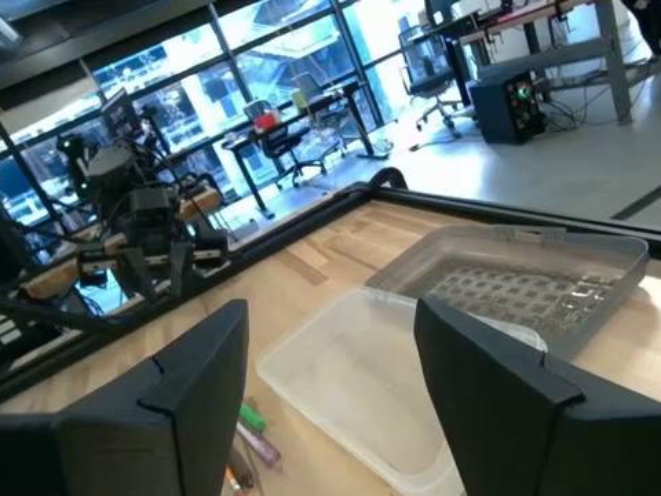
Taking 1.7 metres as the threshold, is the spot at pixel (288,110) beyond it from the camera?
Yes
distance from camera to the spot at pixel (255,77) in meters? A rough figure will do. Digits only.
4.1
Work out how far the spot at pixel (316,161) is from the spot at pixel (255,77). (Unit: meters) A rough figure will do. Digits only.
1.0
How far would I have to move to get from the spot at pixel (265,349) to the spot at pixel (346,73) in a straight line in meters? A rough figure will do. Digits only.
4.2
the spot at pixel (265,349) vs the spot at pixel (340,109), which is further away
spot at pixel (340,109)
